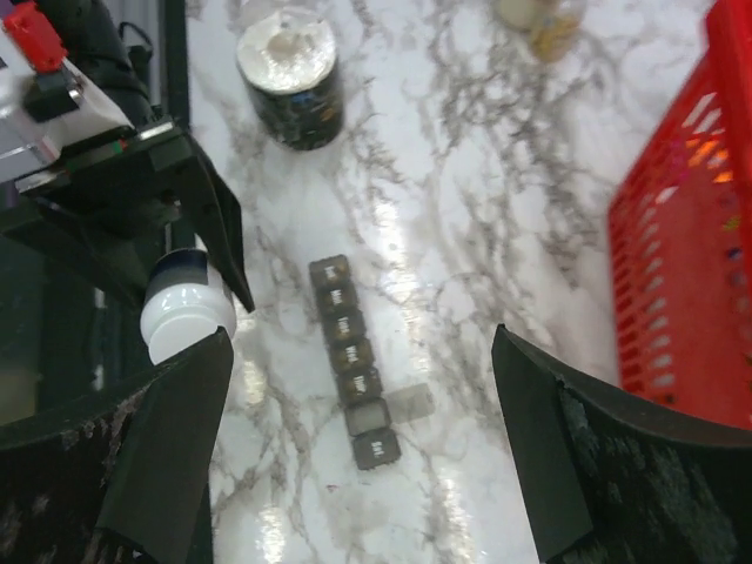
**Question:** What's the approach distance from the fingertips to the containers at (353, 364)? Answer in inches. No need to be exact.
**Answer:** Roughly 5 inches

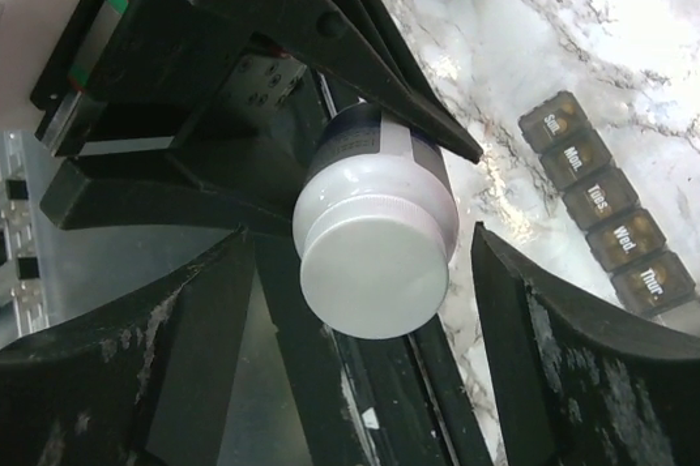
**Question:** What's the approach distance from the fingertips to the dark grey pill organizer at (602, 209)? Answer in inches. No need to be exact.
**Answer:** Roughly 4 inches

